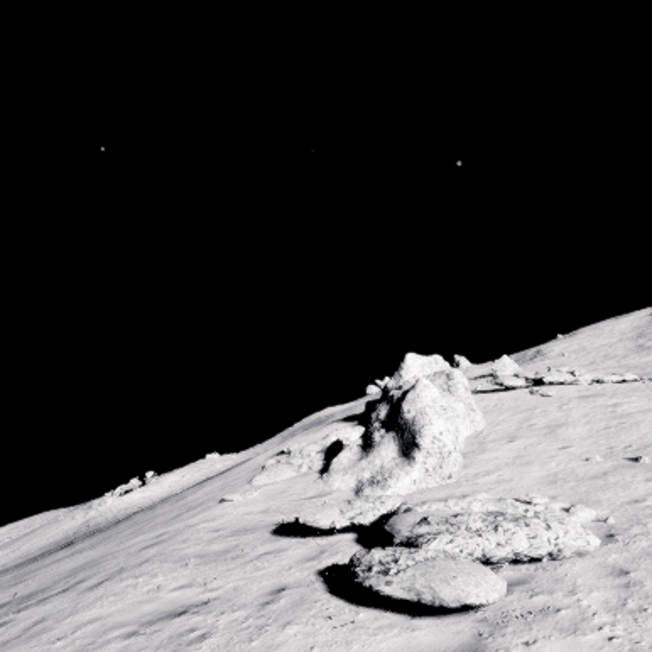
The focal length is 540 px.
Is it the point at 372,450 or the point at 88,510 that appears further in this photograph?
the point at 88,510

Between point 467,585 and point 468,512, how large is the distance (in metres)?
2.53

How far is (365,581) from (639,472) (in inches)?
324

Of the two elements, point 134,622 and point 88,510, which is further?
point 88,510

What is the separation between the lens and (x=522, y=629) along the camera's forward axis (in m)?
5.41

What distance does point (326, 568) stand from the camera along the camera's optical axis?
7928 millimetres

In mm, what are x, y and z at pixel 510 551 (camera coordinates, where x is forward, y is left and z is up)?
(7025, -2312, -2897)

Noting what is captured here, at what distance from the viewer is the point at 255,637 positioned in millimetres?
6004

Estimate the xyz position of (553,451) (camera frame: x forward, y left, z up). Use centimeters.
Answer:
(1428, -573, -328)

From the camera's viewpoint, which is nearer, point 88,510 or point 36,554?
point 36,554

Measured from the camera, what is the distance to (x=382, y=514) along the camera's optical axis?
9590mm

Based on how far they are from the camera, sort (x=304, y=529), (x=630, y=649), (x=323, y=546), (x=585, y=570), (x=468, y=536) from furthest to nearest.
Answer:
(x=304, y=529), (x=323, y=546), (x=468, y=536), (x=585, y=570), (x=630, y=649)

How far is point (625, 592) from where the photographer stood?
5.98 meters

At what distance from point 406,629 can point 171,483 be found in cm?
4547

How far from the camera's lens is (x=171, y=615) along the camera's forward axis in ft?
23.4

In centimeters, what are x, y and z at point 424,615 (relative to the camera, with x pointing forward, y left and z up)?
(596, -105, -319)

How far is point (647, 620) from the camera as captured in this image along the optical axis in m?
5.31

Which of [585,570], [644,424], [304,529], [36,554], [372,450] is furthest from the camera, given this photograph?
[36,554]

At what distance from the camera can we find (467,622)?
5.69m

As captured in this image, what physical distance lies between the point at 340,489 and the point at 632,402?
1070 centimetres

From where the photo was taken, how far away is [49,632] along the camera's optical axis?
7402 millimetres

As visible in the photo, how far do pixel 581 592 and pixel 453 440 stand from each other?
22.9 ft

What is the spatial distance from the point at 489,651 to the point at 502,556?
211 centimetres
